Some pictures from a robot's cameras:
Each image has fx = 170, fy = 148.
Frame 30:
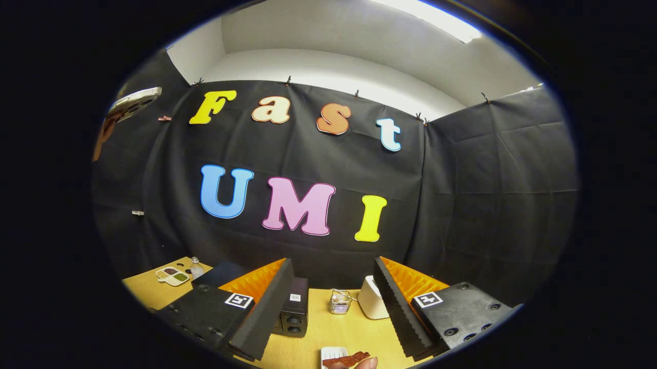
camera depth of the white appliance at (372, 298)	49 cm
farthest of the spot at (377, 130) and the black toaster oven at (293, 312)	The spot at (377, 130)
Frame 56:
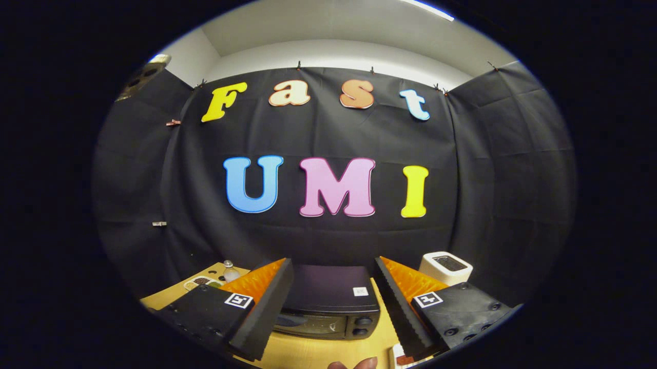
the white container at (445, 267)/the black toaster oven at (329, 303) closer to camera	The black toaster oven
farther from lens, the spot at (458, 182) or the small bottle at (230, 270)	The spot at (458, 182)
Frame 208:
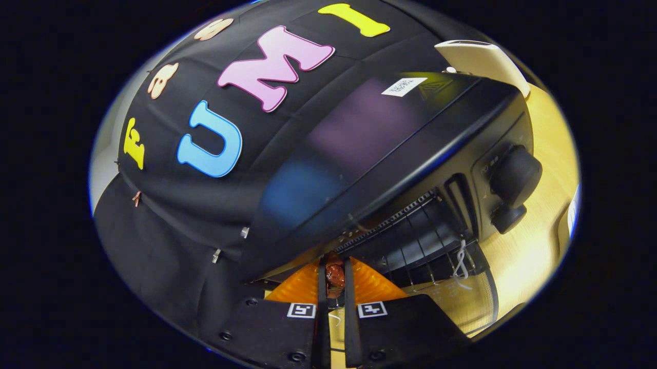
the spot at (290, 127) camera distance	56 cm
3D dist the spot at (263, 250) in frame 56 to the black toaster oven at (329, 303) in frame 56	63 cm
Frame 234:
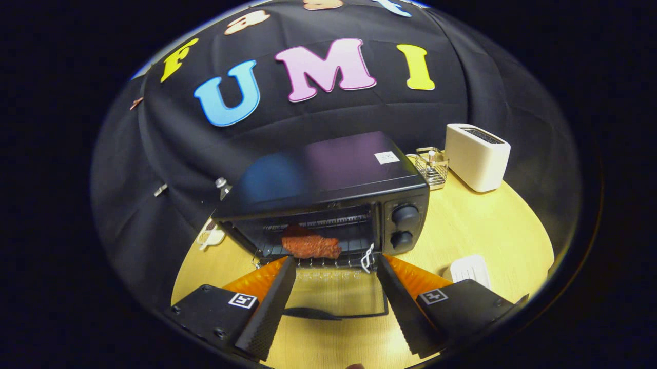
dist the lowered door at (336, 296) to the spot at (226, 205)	28 cm
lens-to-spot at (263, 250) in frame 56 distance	78 cm
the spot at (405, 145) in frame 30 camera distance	104 cm
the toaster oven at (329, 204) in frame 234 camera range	19 cm
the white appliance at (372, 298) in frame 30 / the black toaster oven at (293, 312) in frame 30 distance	33 cm
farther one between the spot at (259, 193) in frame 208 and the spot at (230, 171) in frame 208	The spot at (259, 193) in frame 208
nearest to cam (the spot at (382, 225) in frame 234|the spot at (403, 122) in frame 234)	The spot at (382, 225) in frame 234
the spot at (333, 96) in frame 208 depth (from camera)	50 cm
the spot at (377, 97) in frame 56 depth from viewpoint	83 cm
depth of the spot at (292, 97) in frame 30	90 cm
